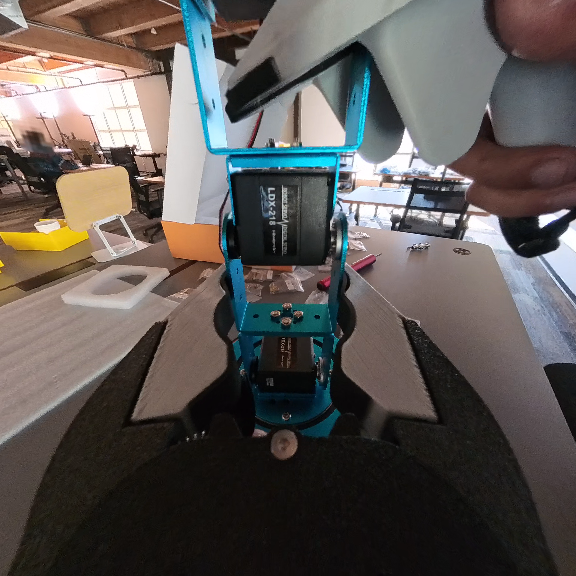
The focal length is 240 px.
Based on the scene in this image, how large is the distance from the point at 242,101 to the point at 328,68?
0.162 feet

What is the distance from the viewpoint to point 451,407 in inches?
2.48

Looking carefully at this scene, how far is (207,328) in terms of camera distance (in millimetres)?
86

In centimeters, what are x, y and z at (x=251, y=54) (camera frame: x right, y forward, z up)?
(-1.0, 6.4, 6.2)

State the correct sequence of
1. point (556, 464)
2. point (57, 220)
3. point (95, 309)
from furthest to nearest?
point (57, 220)
point (95, 309)
point (556, 464)

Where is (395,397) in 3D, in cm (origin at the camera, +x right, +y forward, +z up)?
(2.9, 6.5, -2.9)

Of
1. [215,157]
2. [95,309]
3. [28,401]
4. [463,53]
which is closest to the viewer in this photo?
[463,53]

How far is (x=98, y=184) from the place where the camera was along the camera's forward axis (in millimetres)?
1036

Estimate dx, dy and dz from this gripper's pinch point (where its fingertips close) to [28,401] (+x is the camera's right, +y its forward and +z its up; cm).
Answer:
(-27.2, 10.1, -13.3)

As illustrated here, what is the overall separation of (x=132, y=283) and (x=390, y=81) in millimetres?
502

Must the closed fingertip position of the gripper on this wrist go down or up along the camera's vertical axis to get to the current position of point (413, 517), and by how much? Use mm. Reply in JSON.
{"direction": "down", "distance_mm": 54}

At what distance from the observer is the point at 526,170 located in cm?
10.3

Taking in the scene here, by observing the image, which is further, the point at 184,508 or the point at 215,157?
the point at 215,157

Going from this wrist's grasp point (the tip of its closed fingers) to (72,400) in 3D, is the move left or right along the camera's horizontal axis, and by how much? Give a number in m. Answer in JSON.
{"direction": "left", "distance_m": 0.230}

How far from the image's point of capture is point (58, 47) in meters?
4.76

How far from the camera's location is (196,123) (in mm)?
377

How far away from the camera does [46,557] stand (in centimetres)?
4.0

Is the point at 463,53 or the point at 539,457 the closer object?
the point at 463,53

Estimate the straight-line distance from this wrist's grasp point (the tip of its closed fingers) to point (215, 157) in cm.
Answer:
51.5

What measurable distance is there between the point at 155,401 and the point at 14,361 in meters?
0.39

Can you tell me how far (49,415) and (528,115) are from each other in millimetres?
419

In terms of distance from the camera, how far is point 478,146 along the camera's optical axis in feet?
0.38

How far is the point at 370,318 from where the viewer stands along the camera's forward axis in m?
0.09

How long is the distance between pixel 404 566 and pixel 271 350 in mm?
145

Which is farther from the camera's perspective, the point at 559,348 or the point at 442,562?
the point at 559,348

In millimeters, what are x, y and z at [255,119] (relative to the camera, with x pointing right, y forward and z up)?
(-77, 578, 403)

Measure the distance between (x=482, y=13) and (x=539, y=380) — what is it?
0.36 meters
